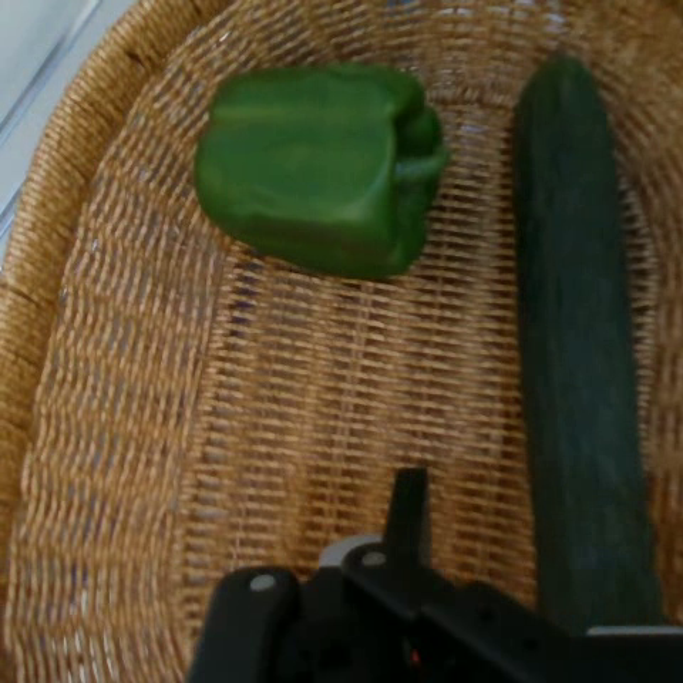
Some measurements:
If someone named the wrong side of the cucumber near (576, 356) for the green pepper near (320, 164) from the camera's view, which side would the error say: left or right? right
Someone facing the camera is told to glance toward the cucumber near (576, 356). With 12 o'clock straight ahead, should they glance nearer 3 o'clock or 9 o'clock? 9 o'clock
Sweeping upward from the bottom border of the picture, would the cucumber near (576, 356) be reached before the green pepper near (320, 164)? yes
